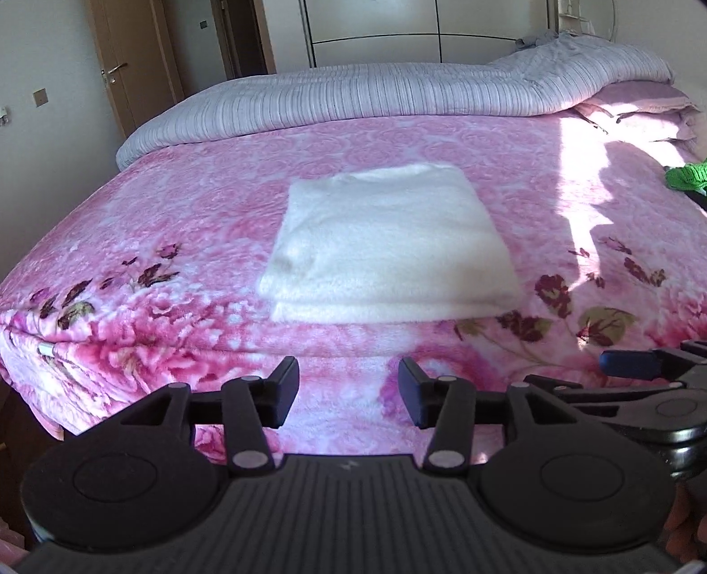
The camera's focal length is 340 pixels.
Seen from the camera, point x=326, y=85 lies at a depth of 861 mm.
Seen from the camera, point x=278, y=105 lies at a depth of 867 mm.
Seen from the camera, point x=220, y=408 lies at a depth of 85 mm.
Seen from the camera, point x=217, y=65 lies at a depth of 2859 mm.
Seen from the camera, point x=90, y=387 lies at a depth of 269 mm.
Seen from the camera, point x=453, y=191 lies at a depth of 358 mm.
